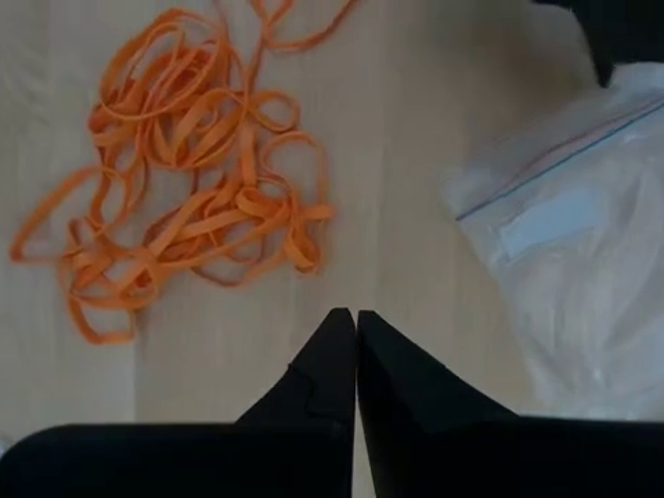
How long would a straight line from the spot at pixel (635, 296) to the spot at pixel (280, 220) be? Report lengths in centimetres. Roughly is fine. Tell me briefly. -> approx 20 cm
Say which is more distant from the camera: the spot at pixel (284, 72) or the spot at pixel (72, 444). Answer in a sentence. -> It would be the spot at pixel (284, 72).
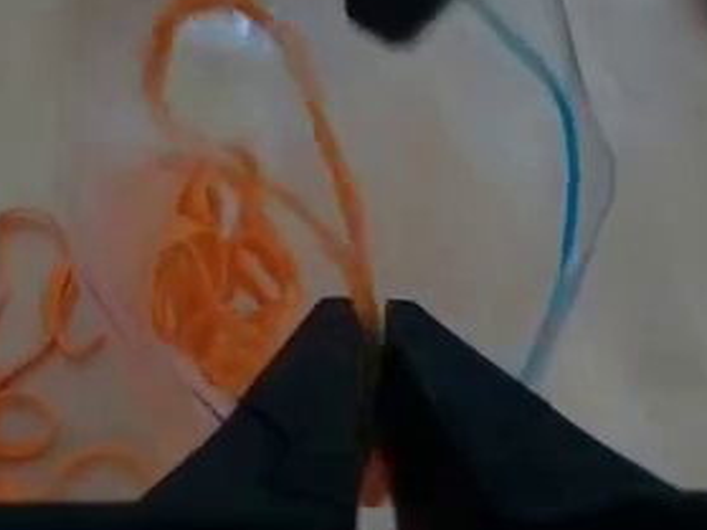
How long would a straight line from the spot at pixel (677, 107) to the spot at pixel (566, 315) be? Report lengths in centimetres. Roughly is fine. Tell me briefly. -> approx 16 cm
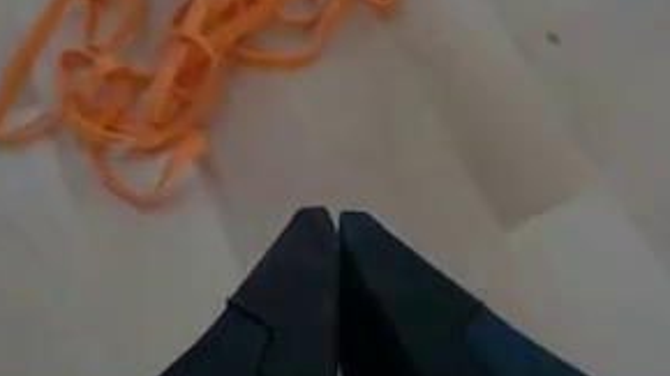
How long would a straight line from the spot at pixel (447, 139) to the spot at pixel (354, 56) be? Report lengths in centimetres. Roughly is fine. Tell me briefly. -> approx 5 cm
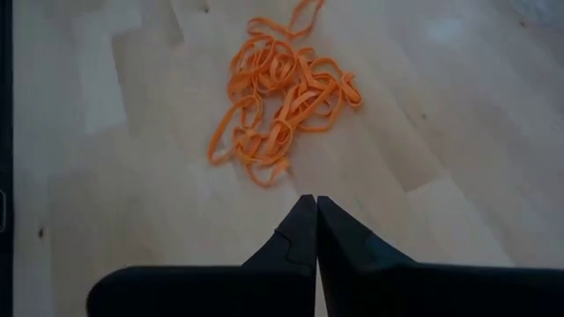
How long would a straight line from the spot at pixel (224, 99) to the spot at pixel (98, 84) be? Report lengths in centimetres. Roughly is fine. Tell me briefly. -> approx 15 cm
